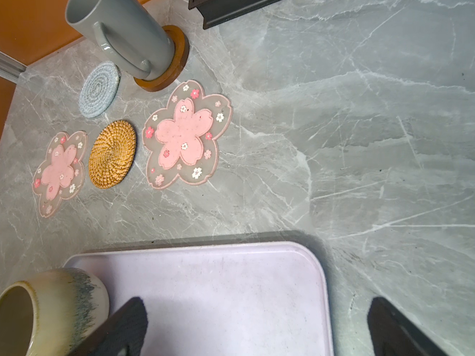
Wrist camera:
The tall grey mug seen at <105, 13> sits 14 inches from the gripper's fingertips.
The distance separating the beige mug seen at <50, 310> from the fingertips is 10 inches.
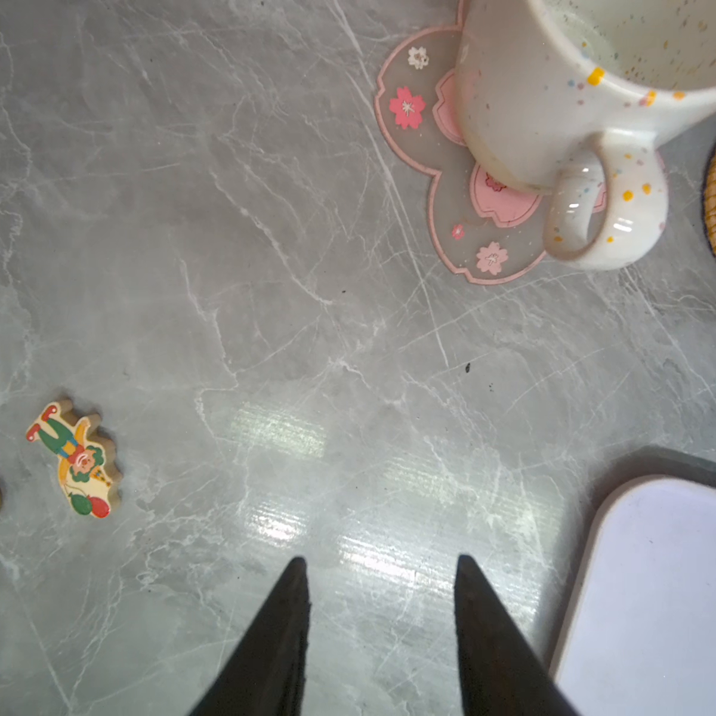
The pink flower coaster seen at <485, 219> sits 6 inches from the gripper's fingertips.
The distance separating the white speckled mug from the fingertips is 5 inches.
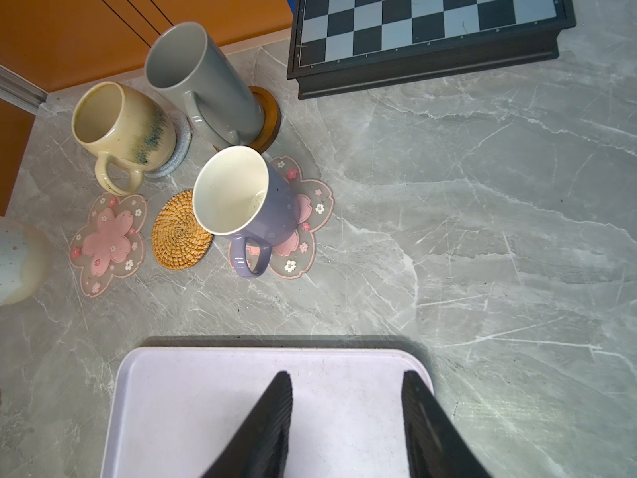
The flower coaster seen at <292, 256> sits 10 inches from the gripper's fingertips.
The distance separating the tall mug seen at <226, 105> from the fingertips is 13 inches.
